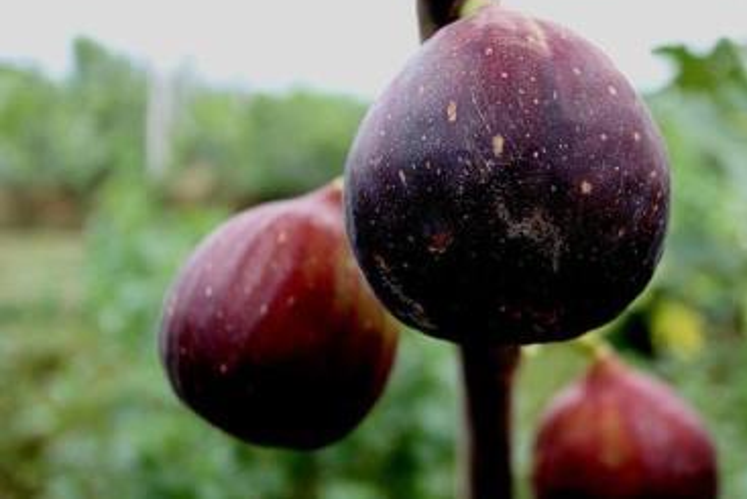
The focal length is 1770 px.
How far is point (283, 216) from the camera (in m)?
0.354
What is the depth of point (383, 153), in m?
0.270
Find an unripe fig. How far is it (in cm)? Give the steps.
Location: (505, 186)
Edges: (489, 341), (526, 19)
Apparent size = sqrt((526 - 489)^2 + (341 - 19)^2) = 324 px
True size ≈ 4.9 cm
Depth = focal length * true size / apparent size = 1770 * 4.9 / 324 = 26.8 cm
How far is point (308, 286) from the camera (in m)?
0.337
